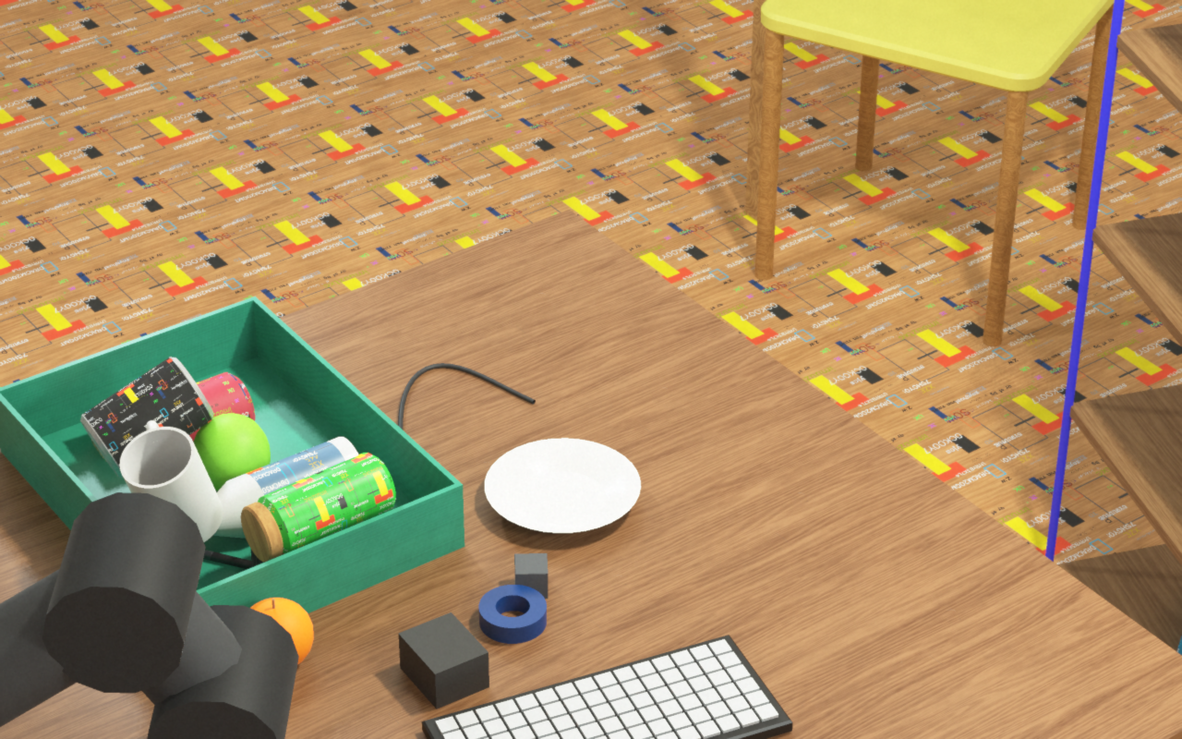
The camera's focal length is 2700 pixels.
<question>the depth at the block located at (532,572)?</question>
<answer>2.53 m</answer>
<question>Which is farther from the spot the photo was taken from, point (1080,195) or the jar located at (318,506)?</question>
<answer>Point (1080,195)</answer>
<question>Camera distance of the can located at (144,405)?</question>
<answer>2.60 m</answer>
